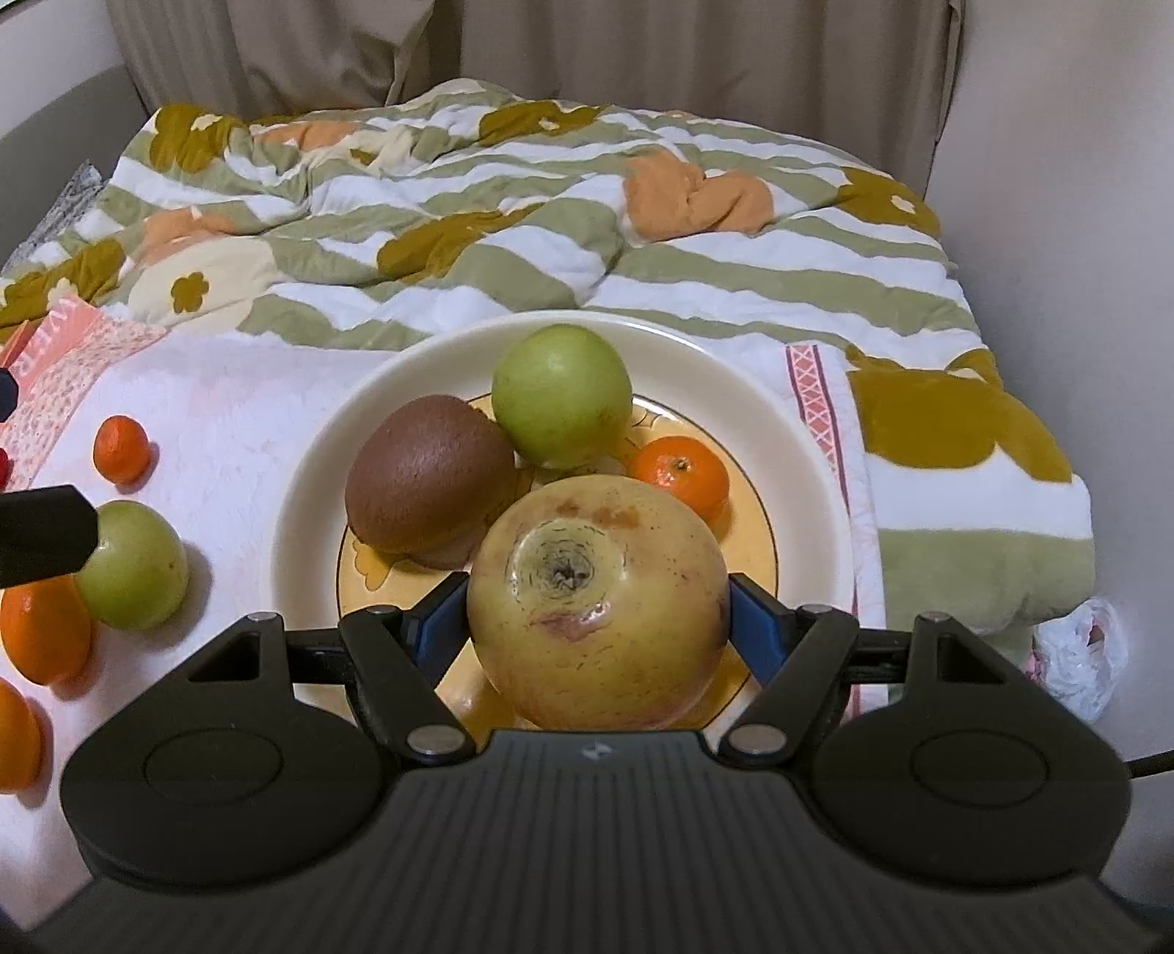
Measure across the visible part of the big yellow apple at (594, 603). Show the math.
Actual span ≈ 5.8 cm
Edge pixels: (467, 603), (728, 603)
Span in pixels = 728 − 467 = 261 px
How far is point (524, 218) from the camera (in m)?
0.64
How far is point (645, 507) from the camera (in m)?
0.12
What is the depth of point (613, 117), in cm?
90.3
